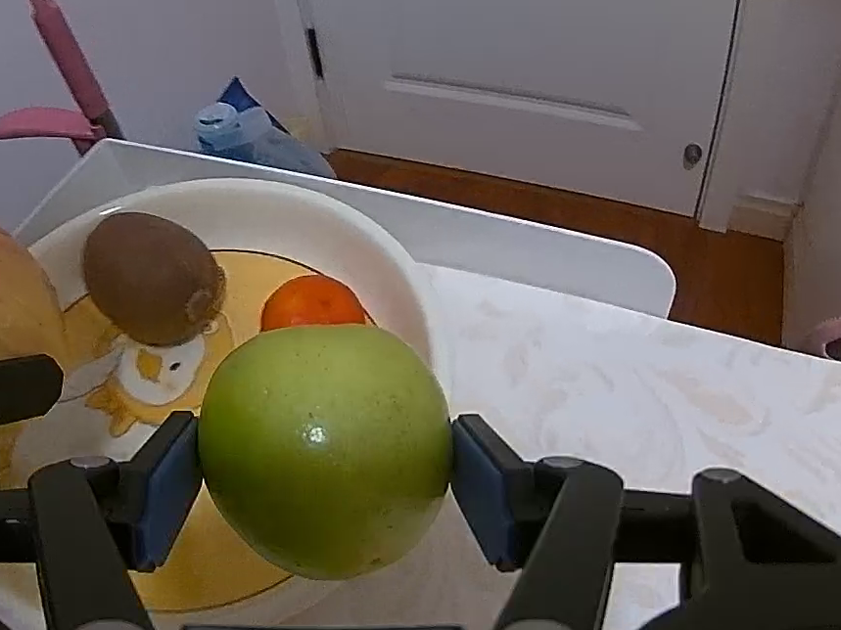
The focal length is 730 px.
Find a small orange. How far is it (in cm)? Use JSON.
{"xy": [314, 302], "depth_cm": 26.3}
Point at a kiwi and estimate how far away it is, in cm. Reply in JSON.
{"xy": [154, 276], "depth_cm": 28.3}
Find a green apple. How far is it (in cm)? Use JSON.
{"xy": [323, 445], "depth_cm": 11.9}
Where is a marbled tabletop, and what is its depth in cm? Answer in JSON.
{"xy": [752, 427], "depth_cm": 23.2}
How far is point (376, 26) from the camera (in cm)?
129.3
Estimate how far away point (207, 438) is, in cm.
12.9
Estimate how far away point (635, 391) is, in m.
0.253
